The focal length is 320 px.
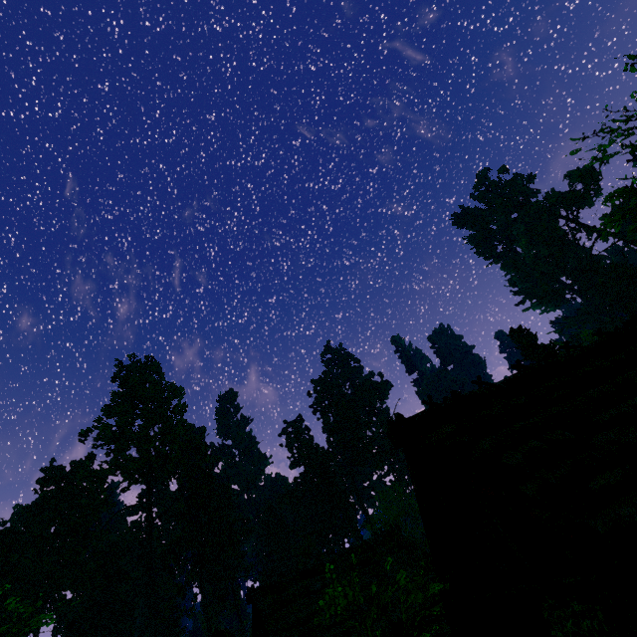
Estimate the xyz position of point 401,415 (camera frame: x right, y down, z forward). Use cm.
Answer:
(246, 287, 941)

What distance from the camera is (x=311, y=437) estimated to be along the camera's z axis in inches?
2719

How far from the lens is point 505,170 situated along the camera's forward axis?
75.8m

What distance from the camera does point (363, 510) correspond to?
189 ft

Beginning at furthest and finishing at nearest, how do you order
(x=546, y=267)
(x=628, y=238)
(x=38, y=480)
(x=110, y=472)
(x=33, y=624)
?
(x=546, y=267)
(x=628, y=238)
(x=38, y=480)
(x=110, y=472)
(x=33, y=624)

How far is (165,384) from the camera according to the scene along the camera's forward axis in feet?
196

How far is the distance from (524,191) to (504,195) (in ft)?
19.0

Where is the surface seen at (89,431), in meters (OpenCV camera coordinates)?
(-34.94, 17.20, 48.50)

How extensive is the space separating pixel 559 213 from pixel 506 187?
1320cm

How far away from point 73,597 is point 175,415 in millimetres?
39173

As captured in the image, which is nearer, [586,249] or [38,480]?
[38,480]

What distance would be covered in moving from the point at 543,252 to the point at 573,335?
2004 centimetres

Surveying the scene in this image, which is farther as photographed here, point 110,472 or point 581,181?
point 581,181

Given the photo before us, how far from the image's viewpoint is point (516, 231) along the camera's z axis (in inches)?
2884

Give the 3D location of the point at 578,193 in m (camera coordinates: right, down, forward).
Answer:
(48.42, -23.24, 59.25)

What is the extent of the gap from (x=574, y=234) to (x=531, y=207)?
1218 centimetres

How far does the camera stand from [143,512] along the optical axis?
66000 mm

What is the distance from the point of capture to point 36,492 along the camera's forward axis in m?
50.4

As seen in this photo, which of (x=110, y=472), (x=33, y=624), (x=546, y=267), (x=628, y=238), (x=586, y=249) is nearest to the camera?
(x=33, y=624)

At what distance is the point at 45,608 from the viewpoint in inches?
1665

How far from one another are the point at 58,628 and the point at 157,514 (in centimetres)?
4196

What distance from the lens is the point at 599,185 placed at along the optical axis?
60.9 metres
